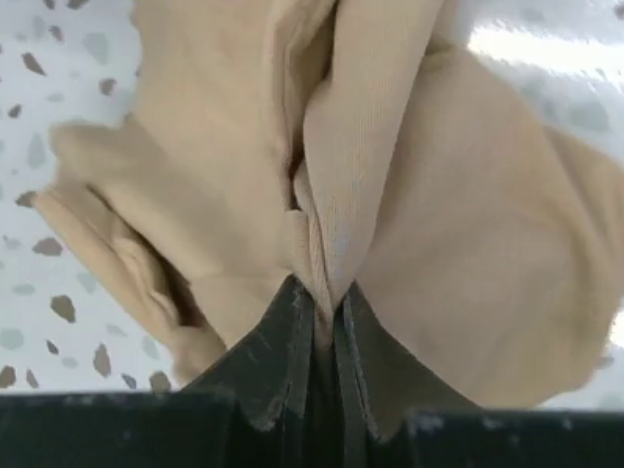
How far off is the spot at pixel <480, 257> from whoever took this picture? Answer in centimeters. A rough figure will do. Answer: About 26 cm from the camera.
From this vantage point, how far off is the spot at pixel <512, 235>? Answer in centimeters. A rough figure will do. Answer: I'd estimate 27 cm.
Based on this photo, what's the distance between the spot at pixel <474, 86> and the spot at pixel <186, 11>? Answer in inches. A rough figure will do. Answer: 6 in or so.
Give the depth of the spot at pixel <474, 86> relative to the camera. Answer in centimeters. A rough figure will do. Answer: 26 cm, roughly.
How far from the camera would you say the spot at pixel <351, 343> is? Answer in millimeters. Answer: Depth: 100 mm.
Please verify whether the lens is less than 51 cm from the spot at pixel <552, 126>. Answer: yes
